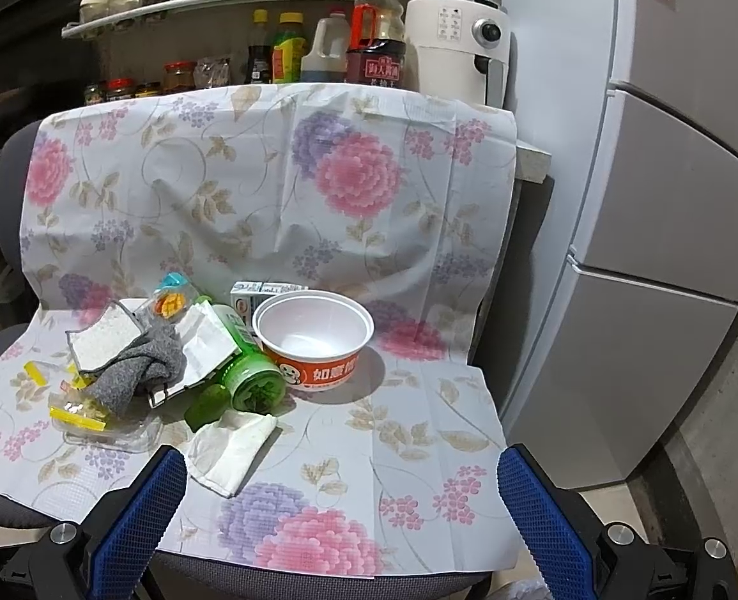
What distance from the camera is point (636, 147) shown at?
0.409 metres

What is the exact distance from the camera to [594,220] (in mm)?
473

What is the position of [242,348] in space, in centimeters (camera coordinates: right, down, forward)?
(-14.0, 5.3, 42.0)

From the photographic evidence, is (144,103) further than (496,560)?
Yes

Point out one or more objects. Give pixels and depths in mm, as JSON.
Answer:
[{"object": "floral cloth", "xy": [273, 193], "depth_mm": 497}, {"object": "grey cloth", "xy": [138, 366], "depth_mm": 355}, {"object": "crumpled tissue", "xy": [234, 449], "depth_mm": 363}, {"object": "green bottle", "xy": [253, 376], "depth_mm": 387}, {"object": "noodle bowl", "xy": [314, 340], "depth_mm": 535}, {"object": "yellow wrappers", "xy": [76, 418], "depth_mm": 316}]

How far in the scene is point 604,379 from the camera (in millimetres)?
624

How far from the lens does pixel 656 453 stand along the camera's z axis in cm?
83.4

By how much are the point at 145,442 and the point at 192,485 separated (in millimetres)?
77

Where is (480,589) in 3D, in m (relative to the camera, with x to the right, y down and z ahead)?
(0.116, 0.278, 0.298)

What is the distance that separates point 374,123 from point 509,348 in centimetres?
48.3

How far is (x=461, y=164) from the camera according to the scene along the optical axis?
49.0cm

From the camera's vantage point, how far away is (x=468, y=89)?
0.663 metres

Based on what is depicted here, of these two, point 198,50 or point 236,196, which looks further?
point 198,50

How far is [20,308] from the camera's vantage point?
31.87 inches

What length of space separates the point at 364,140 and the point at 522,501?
0.481 meters

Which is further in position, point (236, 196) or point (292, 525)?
point (236, 196)

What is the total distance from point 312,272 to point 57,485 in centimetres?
42.3

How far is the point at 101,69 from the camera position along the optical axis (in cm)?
76.2
